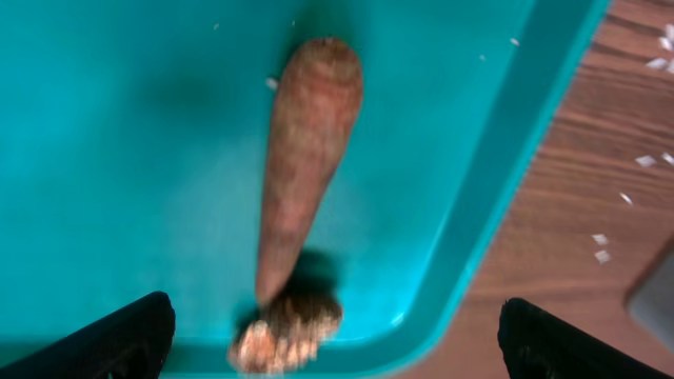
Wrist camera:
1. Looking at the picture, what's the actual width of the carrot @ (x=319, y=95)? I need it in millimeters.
Approx. 22 millimetres.
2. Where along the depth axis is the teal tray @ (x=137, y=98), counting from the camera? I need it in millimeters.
Approx. 117 millimetres.
